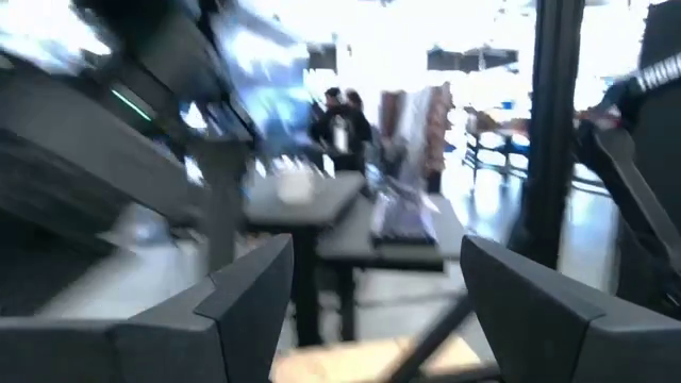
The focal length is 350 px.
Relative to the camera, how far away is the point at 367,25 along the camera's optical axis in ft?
13.82

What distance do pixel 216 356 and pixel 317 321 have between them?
86.6 centimetres

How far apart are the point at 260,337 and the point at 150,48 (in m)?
0.17

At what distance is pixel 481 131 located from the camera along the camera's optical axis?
4835mm

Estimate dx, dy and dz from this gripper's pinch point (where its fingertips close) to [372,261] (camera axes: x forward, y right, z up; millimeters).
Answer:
(702, 60, -137)

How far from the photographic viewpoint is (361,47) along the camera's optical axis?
14.074 ft

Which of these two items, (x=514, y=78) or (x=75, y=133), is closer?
(x=75, y=133)

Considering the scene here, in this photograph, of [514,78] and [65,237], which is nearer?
[65,237]

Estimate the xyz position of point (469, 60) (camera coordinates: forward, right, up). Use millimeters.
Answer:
(4556, 1682, 1795)

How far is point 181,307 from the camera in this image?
63 mm

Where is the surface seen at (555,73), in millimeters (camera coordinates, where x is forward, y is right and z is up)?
(336, 209, 119)

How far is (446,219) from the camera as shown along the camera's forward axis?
3.366 ft

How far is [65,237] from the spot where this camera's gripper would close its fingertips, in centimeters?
12.5

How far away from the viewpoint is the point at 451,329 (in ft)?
1.29

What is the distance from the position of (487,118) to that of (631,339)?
17.213 feet

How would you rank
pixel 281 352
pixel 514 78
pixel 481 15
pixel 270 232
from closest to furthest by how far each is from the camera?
1. pixel 281 352
2. pixel 270 232
3. pixel 481 15
4. pixel 514 78

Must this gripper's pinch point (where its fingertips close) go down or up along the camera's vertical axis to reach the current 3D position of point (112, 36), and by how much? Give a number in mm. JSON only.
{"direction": "up", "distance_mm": 98}

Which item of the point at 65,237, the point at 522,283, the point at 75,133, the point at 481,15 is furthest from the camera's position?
the point at 481,15

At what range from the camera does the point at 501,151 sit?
480.1 centimetres

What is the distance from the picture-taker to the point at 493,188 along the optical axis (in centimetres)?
501.9

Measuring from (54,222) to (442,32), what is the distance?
4767 millimetres

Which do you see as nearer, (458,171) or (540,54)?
(540,54)

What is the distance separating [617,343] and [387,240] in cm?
80.8

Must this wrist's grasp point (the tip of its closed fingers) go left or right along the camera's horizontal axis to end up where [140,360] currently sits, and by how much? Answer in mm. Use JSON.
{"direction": "left", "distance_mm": 34}

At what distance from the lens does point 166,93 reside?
0.20 metres

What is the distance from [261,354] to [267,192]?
1011 millimetres

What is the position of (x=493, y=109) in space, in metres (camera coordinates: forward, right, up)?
(4.745, 2.074, 1.190)
